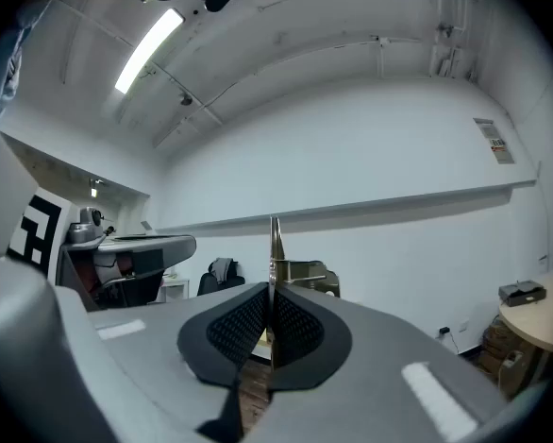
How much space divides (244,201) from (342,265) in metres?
1.049

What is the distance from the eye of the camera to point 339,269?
1055 millimetres

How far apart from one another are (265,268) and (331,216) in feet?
2.506

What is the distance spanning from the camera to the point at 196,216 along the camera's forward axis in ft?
5.480

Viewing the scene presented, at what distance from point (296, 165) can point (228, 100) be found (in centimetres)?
158.3

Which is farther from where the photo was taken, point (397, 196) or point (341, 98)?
point (341, 98)

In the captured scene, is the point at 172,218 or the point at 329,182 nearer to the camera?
the point at 329,182

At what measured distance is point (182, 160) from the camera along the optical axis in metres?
2.301

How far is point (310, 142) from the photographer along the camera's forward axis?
1.225 meters

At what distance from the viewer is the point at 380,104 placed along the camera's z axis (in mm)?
1003

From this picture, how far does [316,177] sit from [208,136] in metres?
2.097

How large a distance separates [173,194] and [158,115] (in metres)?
1.586

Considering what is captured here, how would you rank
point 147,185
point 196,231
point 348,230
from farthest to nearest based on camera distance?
point 147,185, point 196,231, point 348,230

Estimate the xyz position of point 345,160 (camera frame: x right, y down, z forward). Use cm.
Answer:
(57.2, -50.1, 105.2)

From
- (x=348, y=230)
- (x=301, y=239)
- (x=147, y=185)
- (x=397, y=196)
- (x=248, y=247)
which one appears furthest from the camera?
(x=147, y=185)

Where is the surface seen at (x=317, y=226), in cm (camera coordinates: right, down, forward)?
(35.4, 4.1, 120.5)

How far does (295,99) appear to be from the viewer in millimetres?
1447

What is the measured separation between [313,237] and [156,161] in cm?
349.6

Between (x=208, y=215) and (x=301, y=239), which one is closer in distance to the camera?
(x=301, y=239)

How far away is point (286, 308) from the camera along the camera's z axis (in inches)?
3.32

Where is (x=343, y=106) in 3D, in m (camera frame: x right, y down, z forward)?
(0.706, -1.201, 1.168)

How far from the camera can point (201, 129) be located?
7.036 ft

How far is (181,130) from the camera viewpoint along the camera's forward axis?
2093mm
